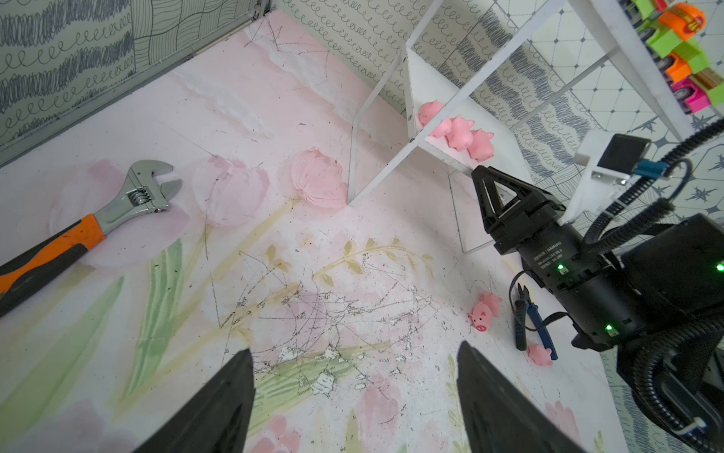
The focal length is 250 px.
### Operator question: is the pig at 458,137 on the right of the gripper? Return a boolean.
True

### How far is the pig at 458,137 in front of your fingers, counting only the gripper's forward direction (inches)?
About 10.6 inches.

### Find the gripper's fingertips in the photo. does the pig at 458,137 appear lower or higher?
Higher.

